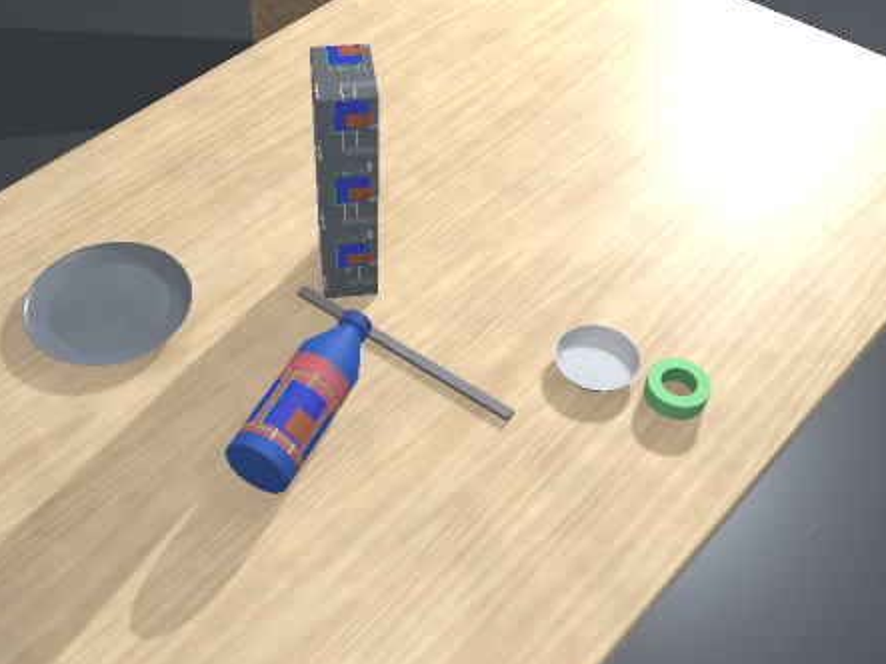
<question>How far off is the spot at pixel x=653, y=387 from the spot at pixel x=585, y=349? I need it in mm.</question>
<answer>77</answer>
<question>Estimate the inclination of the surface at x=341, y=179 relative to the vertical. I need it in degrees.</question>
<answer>0</answer>
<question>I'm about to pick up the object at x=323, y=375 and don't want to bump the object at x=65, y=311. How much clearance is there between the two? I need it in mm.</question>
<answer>125</answer>
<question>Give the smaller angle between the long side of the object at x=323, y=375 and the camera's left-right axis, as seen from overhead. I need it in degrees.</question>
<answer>66</answer>
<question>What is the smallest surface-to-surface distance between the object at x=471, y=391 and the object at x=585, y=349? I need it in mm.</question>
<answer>59</answer>
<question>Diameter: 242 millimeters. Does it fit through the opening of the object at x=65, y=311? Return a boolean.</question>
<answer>false</answer>
